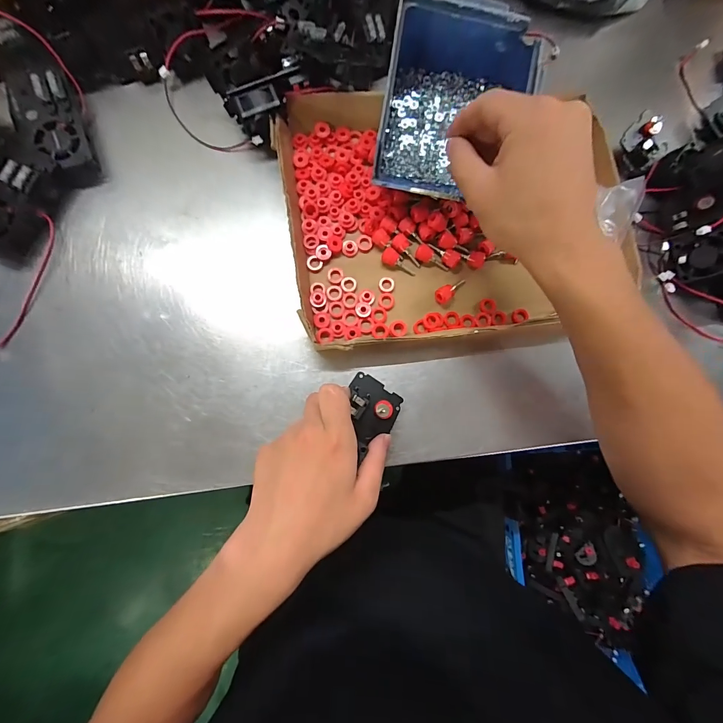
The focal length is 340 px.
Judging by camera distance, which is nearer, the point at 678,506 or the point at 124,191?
the point at 678,506

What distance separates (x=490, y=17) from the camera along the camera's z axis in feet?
0.897

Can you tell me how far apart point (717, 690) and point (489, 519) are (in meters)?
0.284

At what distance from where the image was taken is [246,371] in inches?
12.68

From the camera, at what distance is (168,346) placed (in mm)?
321

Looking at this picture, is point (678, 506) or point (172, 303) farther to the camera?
point (172, 303)

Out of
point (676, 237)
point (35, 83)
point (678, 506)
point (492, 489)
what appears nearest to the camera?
point (678, 506)

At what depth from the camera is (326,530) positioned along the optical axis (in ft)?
0.750

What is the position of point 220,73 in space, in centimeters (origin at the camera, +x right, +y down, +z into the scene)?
(-12.3, -25.3, 31.0)

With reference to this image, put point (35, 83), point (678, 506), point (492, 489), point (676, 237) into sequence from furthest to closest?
point (492, 489) → point (676, 237) → point (35, 83) → point (678, 506)

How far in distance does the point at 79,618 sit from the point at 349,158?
1.477 metres

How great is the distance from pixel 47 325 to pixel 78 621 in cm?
124.3

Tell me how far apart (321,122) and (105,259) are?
9.53 inches

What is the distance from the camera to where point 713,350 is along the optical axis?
1.175 ft

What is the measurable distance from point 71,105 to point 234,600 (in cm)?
42.9

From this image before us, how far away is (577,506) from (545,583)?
19.9 centimetres

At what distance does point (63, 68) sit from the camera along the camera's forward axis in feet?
1.034

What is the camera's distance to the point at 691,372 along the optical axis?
8.35 inches

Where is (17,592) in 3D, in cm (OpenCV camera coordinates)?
(-98.0, 66.1, 101.0)

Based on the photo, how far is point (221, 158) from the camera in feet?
1.109

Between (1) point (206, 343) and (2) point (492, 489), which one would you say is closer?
(1) point (206, 343)

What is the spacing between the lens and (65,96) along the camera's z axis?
313mm

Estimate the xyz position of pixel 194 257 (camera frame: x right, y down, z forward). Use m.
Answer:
(-0.158, -0.099, 0.336)
